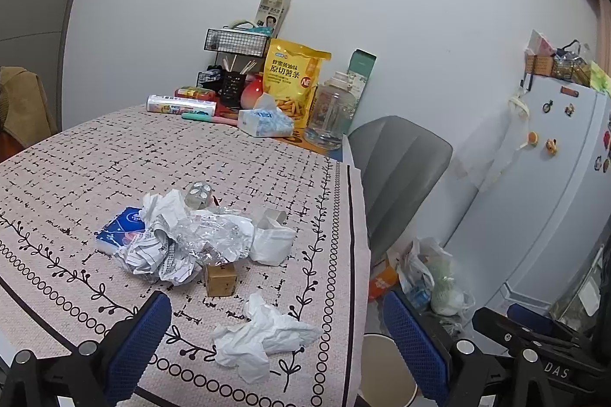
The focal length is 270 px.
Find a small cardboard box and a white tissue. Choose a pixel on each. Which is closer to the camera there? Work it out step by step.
Small cardboard box: pixel (221, 277), depth: about 23.6 cm
White tissue: pixel (245, 346), depth: about 17.7 cm
Compare the depths: 17.7 < 23.6
Closer to the camera: white tissue
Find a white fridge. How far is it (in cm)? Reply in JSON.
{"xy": [501, 246], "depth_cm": 79.0}
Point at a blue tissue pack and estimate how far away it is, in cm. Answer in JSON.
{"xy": [118, 234], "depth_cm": 25.1}
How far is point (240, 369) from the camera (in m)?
0.189
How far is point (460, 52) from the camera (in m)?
0.772
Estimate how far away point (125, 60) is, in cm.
111.6
